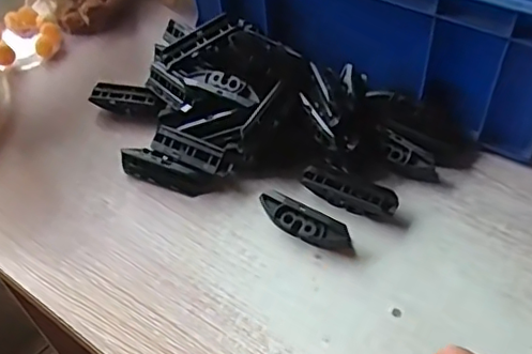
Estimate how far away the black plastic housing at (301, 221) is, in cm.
42.4
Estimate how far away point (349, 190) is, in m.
0.431
